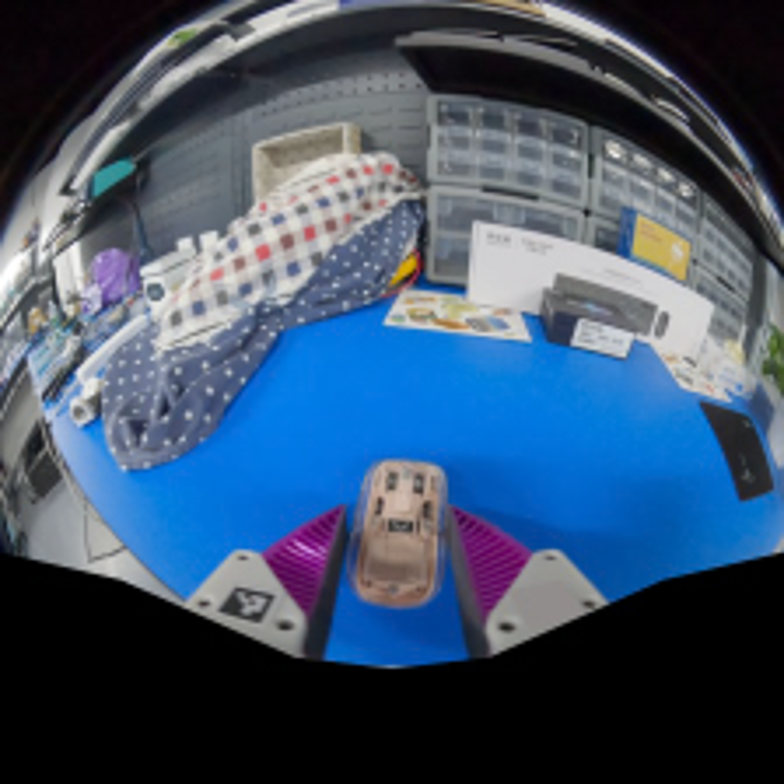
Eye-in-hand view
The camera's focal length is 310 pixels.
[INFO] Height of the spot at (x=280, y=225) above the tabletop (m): 0.154
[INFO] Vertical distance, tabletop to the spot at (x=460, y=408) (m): 0.000
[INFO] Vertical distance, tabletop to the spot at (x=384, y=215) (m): 0.145
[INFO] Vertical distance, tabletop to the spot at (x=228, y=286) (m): 0.089
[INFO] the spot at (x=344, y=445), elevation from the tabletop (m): 0.000
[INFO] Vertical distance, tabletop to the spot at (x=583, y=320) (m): 0.048
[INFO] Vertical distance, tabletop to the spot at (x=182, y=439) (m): 0.015
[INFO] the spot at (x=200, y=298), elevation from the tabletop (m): 0.084
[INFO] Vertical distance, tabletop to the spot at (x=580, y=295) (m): 0.057
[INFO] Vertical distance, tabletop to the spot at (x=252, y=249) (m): 0.129
